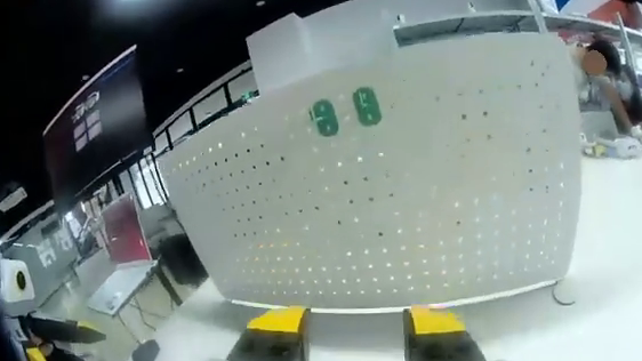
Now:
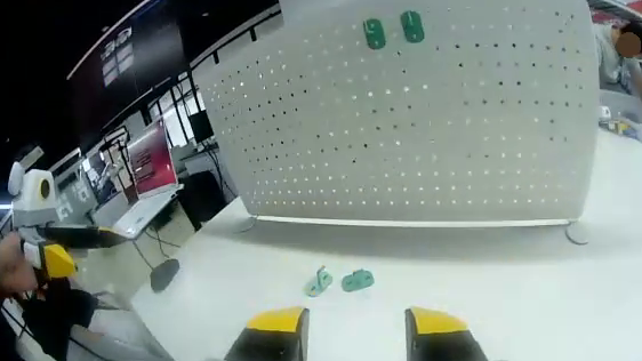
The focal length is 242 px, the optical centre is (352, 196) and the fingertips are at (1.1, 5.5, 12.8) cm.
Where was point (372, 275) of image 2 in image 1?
out of view
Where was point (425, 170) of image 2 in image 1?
[396, 246]
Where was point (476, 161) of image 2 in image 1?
[449, 229]
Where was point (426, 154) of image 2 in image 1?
[395, 229]
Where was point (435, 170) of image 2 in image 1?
[406, 244]
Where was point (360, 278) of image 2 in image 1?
out of view
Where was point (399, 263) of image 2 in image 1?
[377, 352]
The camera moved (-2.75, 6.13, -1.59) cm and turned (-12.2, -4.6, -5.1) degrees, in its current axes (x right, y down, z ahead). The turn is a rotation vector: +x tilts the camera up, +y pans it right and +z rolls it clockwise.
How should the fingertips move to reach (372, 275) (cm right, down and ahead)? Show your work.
Same point in image 1: out of view, so can't triangulate
Estimated depth ≈ 32.7 cm
Right of the camera ≈ 2.8 cm
Down from the camera ≈ 11.1 cm
From the fingertips = (right, down, depth) − fingertips = (2.8, 11.1, 32.7) − (1.1, 5.5, 12.8) = (1.7, 5.6, 19.9) cm
Would closing now pinch that exact spot? no
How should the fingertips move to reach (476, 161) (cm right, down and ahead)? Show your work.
Same point in image 1: (449, 229)
Lens distortion: too large to triangulate
Estimated depth ≈ 31.1 cm
Right of the camera ≈ 17.7 cm
Down from the camera ≈ -4.9 cm
From the fingertips = (right, down, depth) − fingertips = (17.7, -4.9, 31.1) − (1.1, 5.5, 12.8) = (16.6, -10.4, 18.3) cm
Would closing now pinch that exact spot? no
